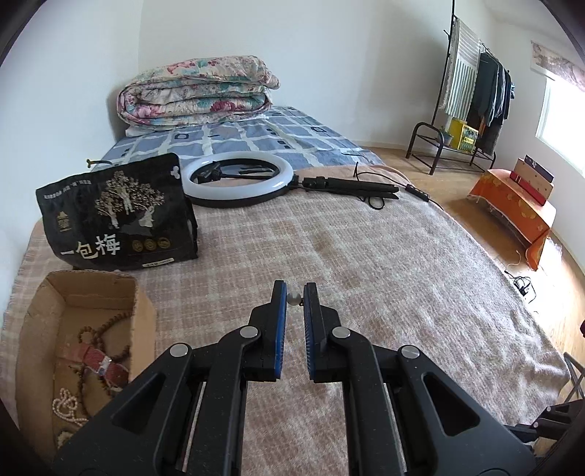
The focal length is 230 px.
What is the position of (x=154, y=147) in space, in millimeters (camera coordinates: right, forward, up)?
(-491, 651, 294)

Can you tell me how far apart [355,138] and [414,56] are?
1022 millimetres

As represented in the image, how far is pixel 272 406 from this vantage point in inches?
6.26

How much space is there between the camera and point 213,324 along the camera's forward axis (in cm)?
21.9

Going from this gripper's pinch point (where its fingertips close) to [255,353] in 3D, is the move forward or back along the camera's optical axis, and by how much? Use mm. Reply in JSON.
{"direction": "back", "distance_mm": 57}

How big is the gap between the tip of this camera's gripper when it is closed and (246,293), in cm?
14.2

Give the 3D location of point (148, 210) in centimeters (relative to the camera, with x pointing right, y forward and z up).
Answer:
(-17.0, 22.6, 2.4)

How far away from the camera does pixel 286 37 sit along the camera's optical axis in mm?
1066

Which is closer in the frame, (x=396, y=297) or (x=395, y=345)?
(x=395, y=345)

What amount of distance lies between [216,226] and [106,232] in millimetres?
173

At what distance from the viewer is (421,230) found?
0.391 meters

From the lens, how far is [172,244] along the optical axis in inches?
9.92

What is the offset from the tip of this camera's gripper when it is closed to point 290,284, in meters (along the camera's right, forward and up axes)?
(-0.003, 0.142, -0.031)

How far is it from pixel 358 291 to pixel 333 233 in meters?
0.113

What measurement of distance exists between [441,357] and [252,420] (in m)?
0.222

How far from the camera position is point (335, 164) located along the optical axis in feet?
2.044

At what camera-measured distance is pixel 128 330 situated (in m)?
0.182

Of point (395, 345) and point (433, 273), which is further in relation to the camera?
point (433, 273)

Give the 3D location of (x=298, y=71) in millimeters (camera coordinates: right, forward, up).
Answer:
(38, 1261, 1081)

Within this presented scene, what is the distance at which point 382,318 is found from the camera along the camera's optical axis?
24.2cm

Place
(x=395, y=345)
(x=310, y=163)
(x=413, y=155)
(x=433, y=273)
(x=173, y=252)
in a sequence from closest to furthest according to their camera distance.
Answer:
(x=395, y=345), (x=173, y=252), (x=433, y=273), (x=310, y=163), (x=413, y=155)

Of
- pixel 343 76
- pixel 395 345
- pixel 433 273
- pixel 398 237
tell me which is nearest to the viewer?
pixel 395 345

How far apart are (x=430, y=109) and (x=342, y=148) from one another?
1844mm

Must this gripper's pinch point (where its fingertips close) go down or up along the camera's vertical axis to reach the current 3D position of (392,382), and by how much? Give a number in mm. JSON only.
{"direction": "down", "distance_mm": 21}

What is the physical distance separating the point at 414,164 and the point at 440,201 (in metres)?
0.611

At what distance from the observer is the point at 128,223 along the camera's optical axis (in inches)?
8.78
